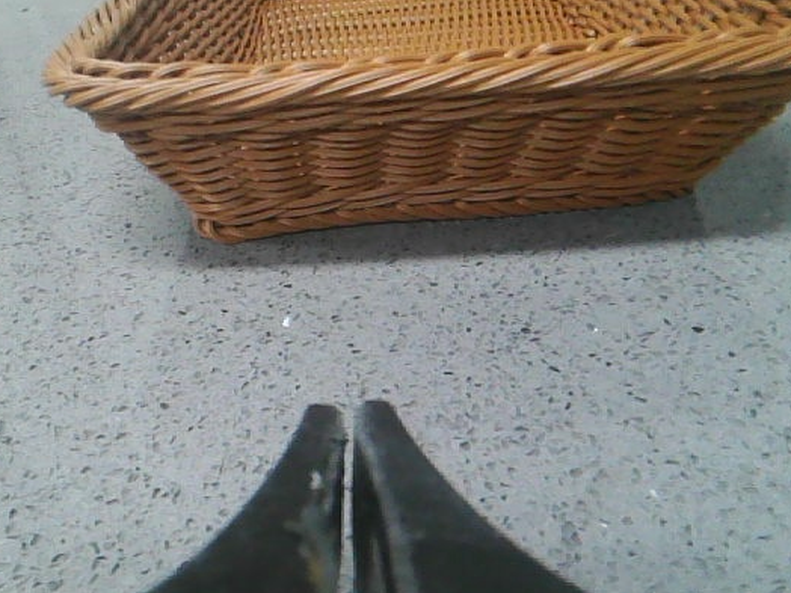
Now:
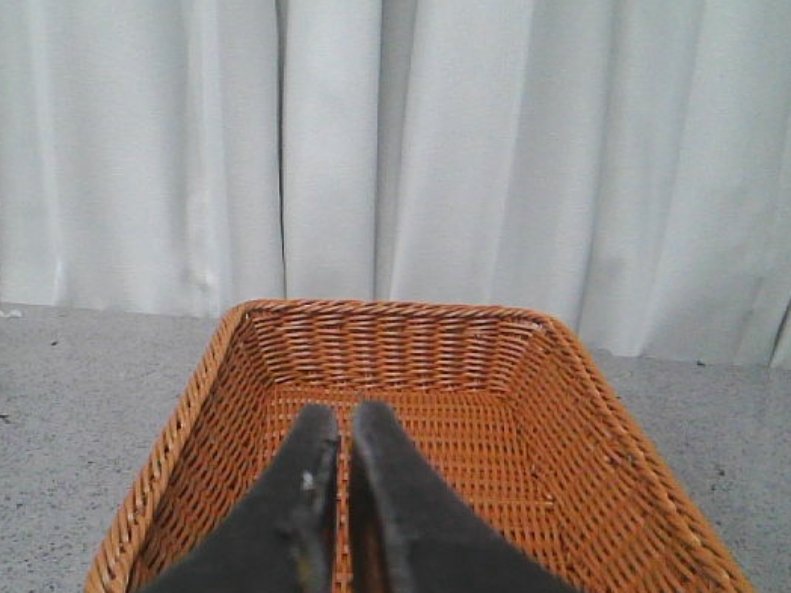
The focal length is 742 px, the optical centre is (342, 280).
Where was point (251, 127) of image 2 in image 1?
out of view
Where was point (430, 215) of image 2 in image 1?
out of view
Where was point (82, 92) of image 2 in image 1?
out of view
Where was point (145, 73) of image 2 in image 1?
out of view
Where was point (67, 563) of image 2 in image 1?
[58, 150]
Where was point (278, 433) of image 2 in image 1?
[277, 33]
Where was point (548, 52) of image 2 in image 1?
out of view
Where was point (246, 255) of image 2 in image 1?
out of view
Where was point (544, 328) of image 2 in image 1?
out of view
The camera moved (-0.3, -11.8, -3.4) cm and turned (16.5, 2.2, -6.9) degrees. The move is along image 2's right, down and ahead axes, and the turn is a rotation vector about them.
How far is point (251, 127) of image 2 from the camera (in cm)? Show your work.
Same point in image 1: out of view, so can't triangulate
Estimated depth ≈ 62.5 cm
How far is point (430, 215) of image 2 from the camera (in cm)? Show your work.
Same point in image 1: out of view, so can't triangulate
Estimated depth ≈ 64.2 cm
